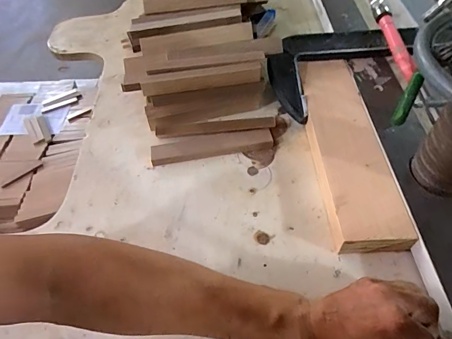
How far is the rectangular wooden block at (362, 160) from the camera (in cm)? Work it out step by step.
Opposite edges: (330, 60), (378, 250)
Physical span ≈ 27.3 cm
Span in the image = √((378 - 330)² + (250 - 60)²) = 196 px
Focal length ≈ 350 px
Depth = focal length × physical span / span in the image = 350 × 27.3 / 196 = 48.8 cm
